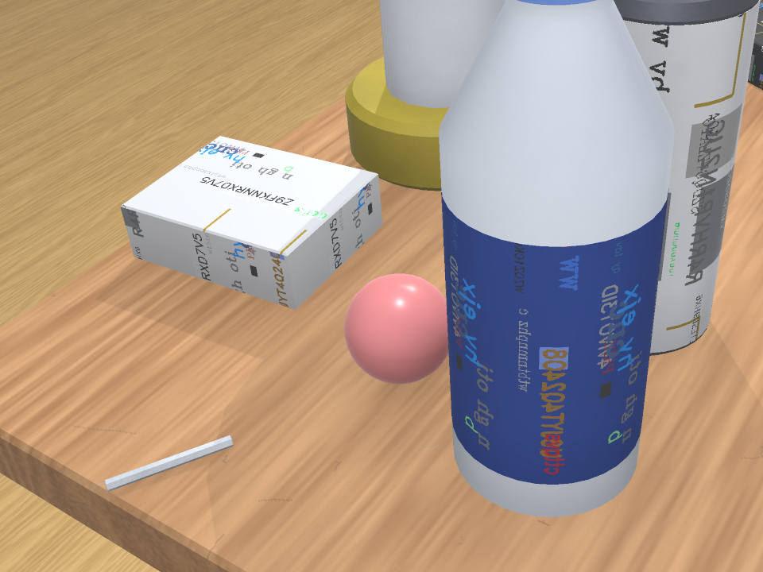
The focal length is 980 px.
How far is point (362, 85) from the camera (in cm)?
48.5
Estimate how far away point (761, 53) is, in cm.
51.5
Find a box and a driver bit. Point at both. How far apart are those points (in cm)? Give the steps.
Box: pixel (255, 219), depth ≈ 40.5 cm
Driver bit: pixel (168, 463), depth ≈ 33.2 cm
Offset across the image ≈ 9.0 cm
Depth offset = 40.5 − 33.2 = 7.3 cm
Total distance = √(offset across the image² + depth offset²) = √(9.0² + 7.3²) = 11.6 cm
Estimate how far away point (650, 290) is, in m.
0.27
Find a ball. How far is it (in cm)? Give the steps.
Pixel: (397, 328)
Edge pixels: (393, 274), (398, 383)
Span in pixels = √((398 − 393)² + (383 − 274)²) = 109 px
Actual span ≈ 3.8 cm
Distance from the camera = focal length × actual span / span in pixels = 980 × 3.8 / 109 = 34.2 cm
